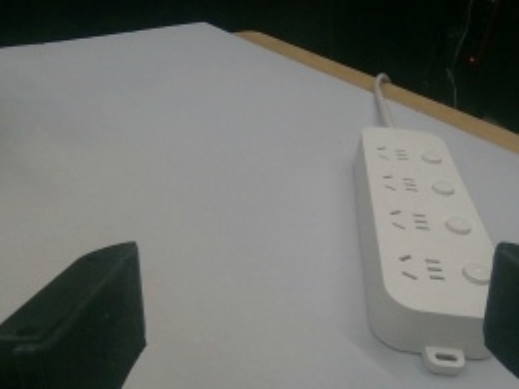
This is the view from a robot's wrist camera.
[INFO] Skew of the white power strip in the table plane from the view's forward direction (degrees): 3
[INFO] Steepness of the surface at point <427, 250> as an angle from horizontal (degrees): 0
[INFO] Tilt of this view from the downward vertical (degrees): 57
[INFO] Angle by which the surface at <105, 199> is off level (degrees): 0
